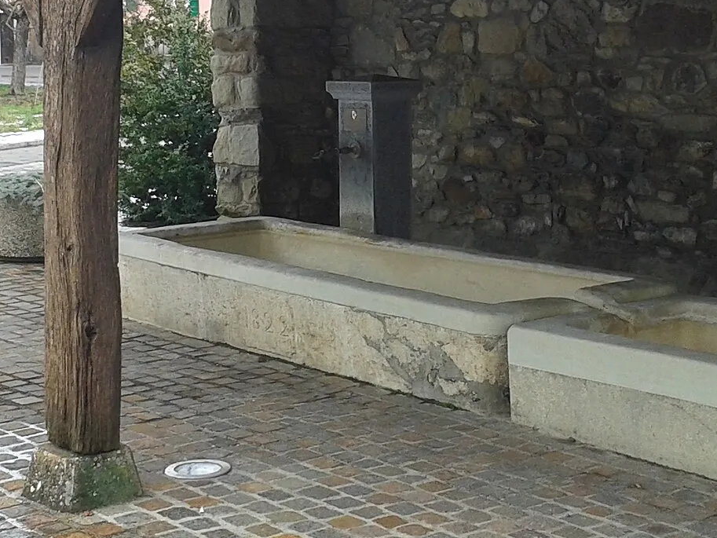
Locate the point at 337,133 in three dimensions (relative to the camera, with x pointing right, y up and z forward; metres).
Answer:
(-0.14, 0.91, 8.95)

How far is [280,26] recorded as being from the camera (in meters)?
8.93

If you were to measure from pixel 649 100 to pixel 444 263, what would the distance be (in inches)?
64.1

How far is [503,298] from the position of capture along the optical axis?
6.34m

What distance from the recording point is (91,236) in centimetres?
461

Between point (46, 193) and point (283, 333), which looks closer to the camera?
point (46, 193)

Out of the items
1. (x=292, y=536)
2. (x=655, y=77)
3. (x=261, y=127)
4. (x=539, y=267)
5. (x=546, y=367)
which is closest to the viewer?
(x=292, y=536)

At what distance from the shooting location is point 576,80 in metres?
7.73

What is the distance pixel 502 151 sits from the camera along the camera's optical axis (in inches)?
322

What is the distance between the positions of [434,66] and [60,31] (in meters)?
4.38

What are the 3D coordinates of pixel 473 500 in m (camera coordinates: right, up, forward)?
(0.38, -0.76, 4.53)

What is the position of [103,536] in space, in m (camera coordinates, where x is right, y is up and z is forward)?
(-0.81, -0.84, 4.34)

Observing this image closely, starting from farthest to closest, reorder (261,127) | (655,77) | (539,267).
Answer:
(261,127) → (655,77) → (539,267)

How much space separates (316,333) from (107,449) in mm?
1681

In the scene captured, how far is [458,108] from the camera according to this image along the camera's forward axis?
331 inches

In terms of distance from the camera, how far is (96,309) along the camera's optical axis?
4652 millimetres

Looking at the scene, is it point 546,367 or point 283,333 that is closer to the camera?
point 546,367

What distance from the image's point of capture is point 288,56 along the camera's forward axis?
9.00 meters

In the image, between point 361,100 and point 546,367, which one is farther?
point 361,100

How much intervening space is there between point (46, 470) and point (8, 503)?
18 centimetres

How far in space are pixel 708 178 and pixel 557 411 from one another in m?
2.55

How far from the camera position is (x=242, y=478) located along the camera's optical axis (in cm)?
484

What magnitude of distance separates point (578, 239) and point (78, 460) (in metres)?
4.04
